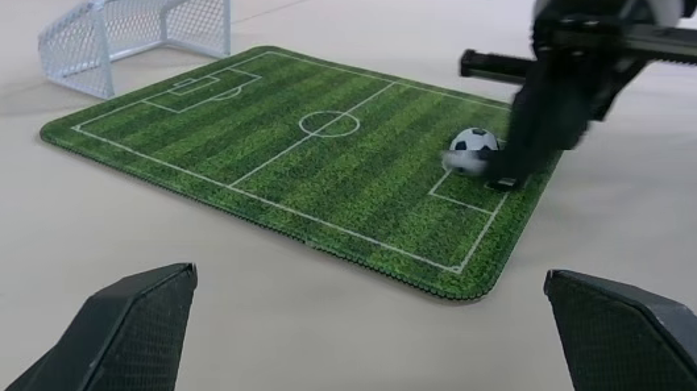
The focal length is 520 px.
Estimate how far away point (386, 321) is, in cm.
16.9
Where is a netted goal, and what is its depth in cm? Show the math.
Pixel: (139, 26)
Endpoints: (41, 68), (230, 1)
Span in pixels = √((230 − 41)² + (68 − 1)²) = 201 px
Physical span ≈ 12.7 cm
Distance = focal length × physical span / span in pixels = 520 × 12.7 / 201 = 32.9 cm
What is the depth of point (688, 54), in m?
0.20
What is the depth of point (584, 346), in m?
0.09
